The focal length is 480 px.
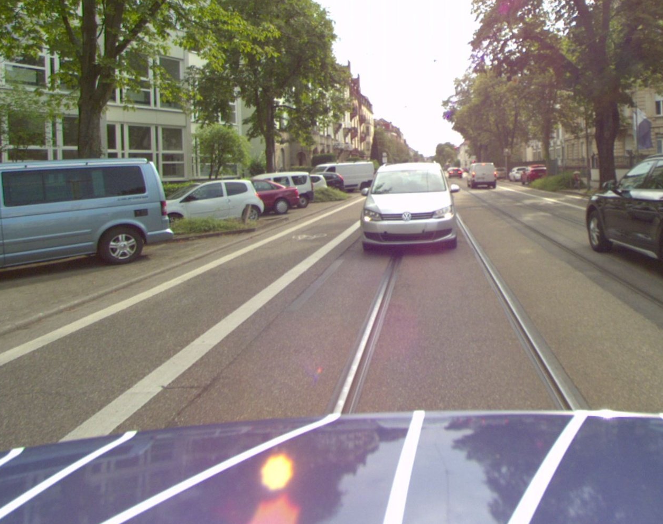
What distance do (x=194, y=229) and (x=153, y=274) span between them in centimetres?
423

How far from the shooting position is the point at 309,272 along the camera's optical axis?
27.6 feet

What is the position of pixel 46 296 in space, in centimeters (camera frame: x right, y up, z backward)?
(-408, -40, -829)

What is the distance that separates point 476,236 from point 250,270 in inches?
203

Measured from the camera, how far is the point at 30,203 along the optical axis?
29.3 feet

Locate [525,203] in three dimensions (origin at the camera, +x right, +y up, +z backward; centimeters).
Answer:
(835, 238, -1932)

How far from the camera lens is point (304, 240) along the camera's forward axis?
1246 cm

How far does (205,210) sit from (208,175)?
19.4 m

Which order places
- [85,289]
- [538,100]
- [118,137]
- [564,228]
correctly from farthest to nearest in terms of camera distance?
[538,100] > [118,137] > [564,228] > [85,289]

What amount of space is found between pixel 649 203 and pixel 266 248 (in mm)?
8127

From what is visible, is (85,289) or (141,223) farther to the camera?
(141,223)

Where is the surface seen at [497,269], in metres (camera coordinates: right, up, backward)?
(2.71, -0.13, -7.54)

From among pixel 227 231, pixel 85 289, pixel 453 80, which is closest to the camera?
pixel 85 289

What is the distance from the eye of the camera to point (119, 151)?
2494cm

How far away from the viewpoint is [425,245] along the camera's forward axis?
831 centimetres

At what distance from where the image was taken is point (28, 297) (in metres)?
8.40

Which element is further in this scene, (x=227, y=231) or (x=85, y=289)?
(x=227, y=231)

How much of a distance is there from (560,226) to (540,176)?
26094 millimetres

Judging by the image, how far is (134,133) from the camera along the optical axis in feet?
98.4

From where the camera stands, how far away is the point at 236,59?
66.6ft

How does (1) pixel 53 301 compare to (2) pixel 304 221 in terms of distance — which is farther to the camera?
(2) pixel 304 221

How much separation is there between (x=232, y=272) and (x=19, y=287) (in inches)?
133

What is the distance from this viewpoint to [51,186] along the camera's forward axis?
9.14 meters
